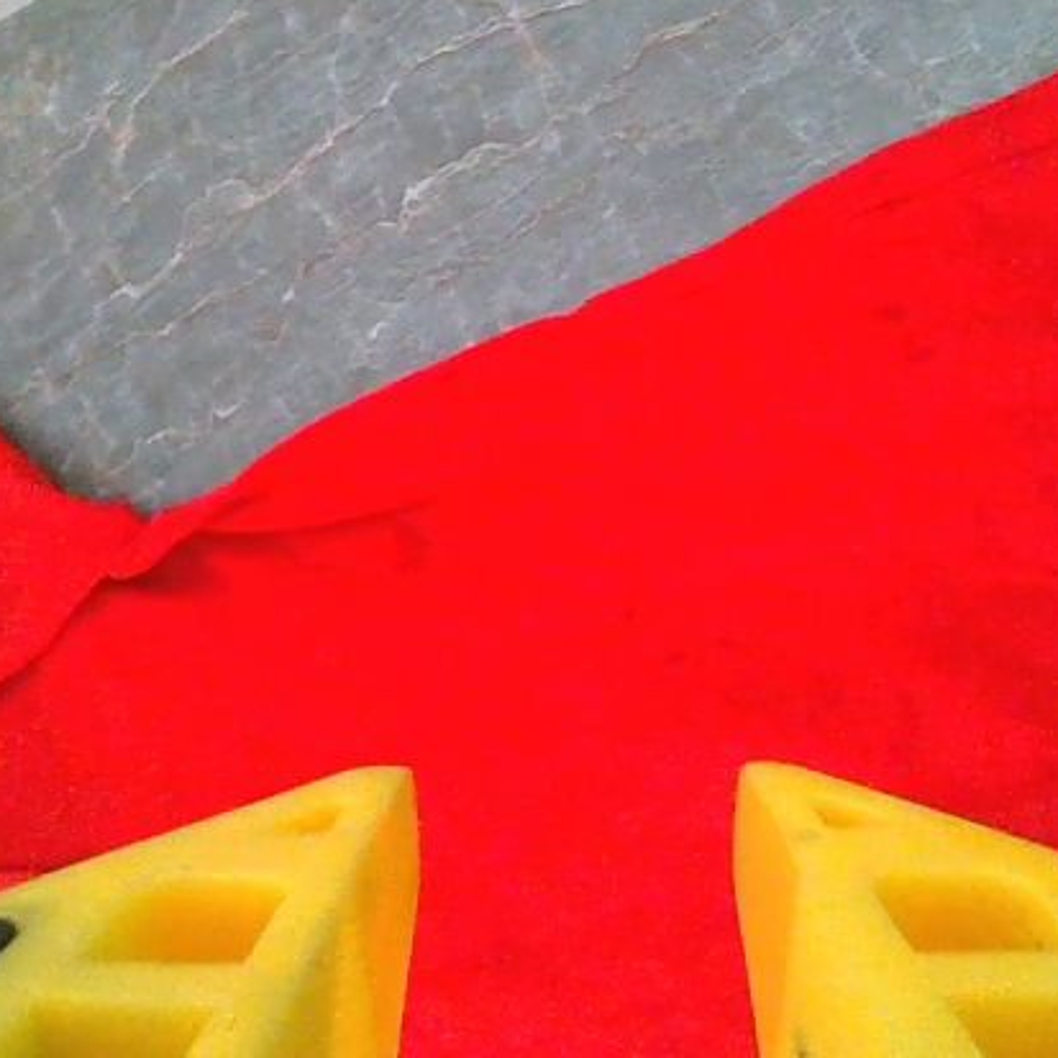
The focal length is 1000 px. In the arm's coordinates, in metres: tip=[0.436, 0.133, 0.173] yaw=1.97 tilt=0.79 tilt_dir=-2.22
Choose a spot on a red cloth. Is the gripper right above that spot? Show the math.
Red cloth: at (956, 493)
Going straight down, the gripper lands at: (875, 713)
Offset right in the picture ≈ 0.022 m
Offset up in the picture ≈ 0.048 m
Picture right, in the arm's axes = (cos(yaw), sin(yaw)) = (cos(1.97), sin(1.97)) = (-0.389, 0.921)
Picture up, in the arm's axes = (-sin(yaw), cos(yaw)) = (-0.921, -0.389)
Move = offset right · picture right + offset up · picture up = 0.022 · (-0.389, 0.921) + 0.048 · (-0.921, -0.389) = (-0.053, 0.002) m
New position = tip + move = (0.436, 0.133) + (-0.053, 0.002) = (0.383, 0.135) m
Length of the move = √((-0.053)² + 0.002²) = 0.053 m
Lined up (within 0.02 m)? 0.053 ≥ 0.02, so no
